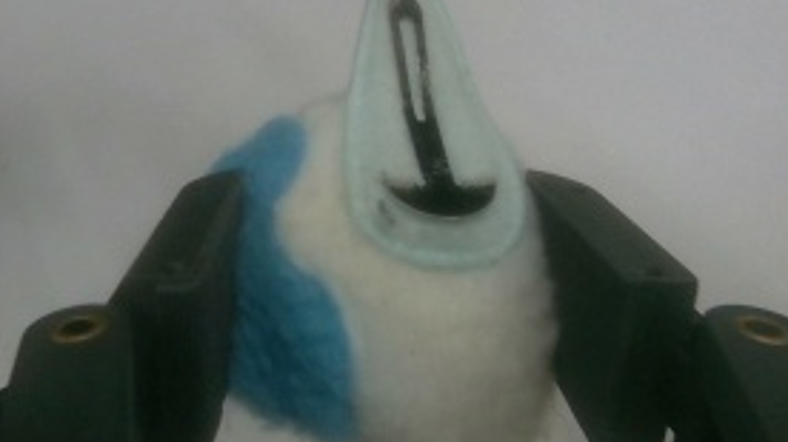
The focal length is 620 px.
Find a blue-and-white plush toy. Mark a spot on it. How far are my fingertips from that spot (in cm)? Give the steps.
Where the fingertips would meet: pixel (375, 221), depth ≈ 11.2 cm
Blue-and-white plush toy: pixel (398, 320), depth ≈ 7.0 cm
Ahead = object depth - fingertip depth = 7.0 - 11.2 = -4.2 cm
Right of the fingertips ≈ -0.1 cm
Down from the fingertips ≈ 0.8 cm
Straight-line distance = √(ahead² + right² + down²) = √((-4.2)² + (-0.1)² + 0.8²) = 4.3 cm
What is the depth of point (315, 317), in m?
0.07
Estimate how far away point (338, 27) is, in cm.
34.1
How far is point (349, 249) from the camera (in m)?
0.07
